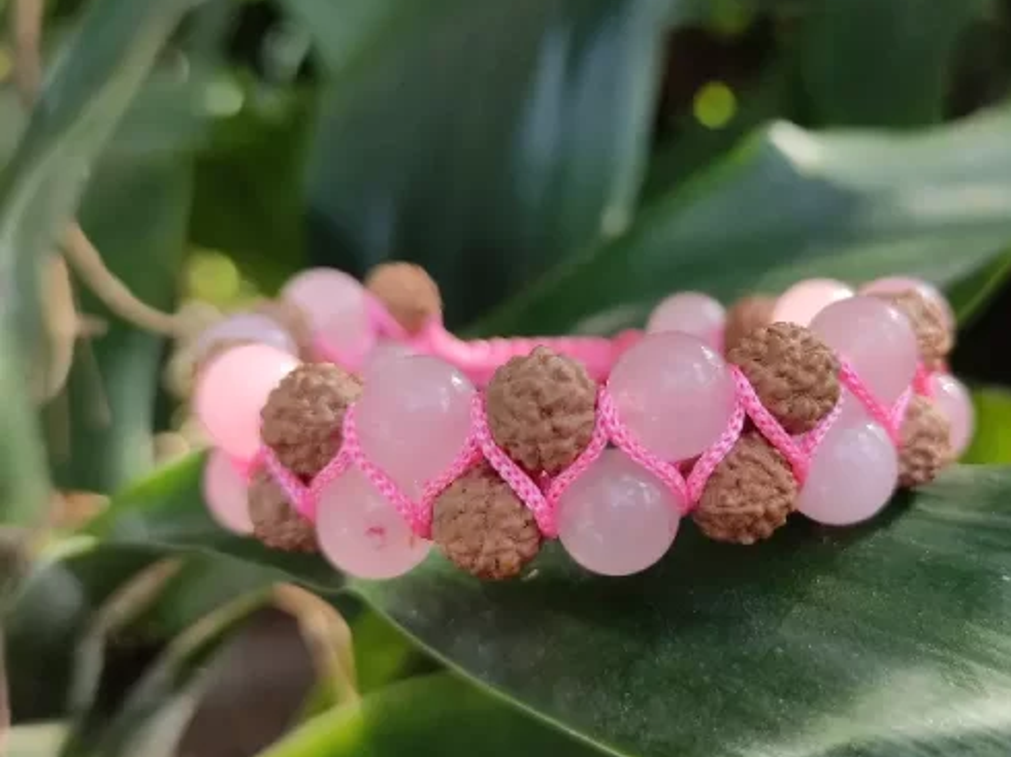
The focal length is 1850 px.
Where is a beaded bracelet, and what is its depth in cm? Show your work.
Location: (566, 425)
Edges: (207, 432), (968, 407)
Span in pixels = √((968 − 207)² + (432 − 407)²) = 761 px
Real span ≈ 5.7 cm
Depth = focal length × real span / span in pixels = 1850 × 5.7 / 761 = 13.9 cm
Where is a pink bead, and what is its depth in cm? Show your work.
Location: (413, 415)
Edges: (407, 349), (417, 494)
Span in pixels = √((417 − 407)² + (494 − 349)²) = 145 px
Real span ≈ 1.1 cm
Depth = focal length × real span / span in pixels = 1850 × 1.1 / 145 = 14.0 cm
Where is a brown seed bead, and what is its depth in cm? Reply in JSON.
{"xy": [541, 411], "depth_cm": 13.5}
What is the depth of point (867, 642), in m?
0.12
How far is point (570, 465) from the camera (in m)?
0.14
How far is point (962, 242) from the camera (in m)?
0.17
